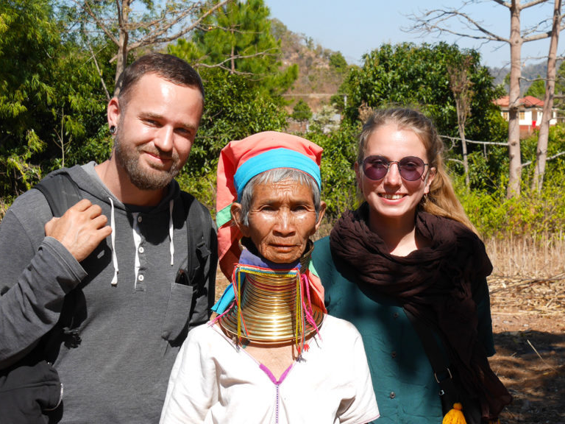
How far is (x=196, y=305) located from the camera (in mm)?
2283

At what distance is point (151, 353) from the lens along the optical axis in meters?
2.04

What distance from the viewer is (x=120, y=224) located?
2.11m

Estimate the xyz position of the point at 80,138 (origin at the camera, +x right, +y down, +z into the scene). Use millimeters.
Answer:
(-4662, -1709, 13993)

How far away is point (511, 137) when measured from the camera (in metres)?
11.6

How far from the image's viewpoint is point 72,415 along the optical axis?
193 cm

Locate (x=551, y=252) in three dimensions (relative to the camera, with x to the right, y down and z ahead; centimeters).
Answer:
(399, 59, 876)

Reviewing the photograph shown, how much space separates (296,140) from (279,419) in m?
0.88

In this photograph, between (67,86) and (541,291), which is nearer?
(541,291)

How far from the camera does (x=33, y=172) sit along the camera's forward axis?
1282 centimetres

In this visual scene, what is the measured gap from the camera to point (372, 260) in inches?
91.0

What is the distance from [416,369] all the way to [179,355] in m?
0.94

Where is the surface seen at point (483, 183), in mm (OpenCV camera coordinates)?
(4477, -631, 13183)

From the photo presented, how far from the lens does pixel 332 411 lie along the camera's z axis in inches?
70.2

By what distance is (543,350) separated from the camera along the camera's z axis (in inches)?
229

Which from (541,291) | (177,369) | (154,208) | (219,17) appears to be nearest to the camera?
(177,369)

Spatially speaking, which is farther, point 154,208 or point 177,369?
point 154,208

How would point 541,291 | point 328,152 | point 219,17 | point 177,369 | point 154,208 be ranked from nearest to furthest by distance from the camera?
point 177,369
point 154,208
point 541,291
point 328,152
point 219,17

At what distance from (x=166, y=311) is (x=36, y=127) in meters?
12.5

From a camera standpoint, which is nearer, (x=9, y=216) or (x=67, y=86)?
(x=9, y=216)

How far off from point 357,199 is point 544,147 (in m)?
10.2

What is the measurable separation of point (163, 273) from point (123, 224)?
0.72 ft

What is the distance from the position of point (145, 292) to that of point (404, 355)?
1004 mm
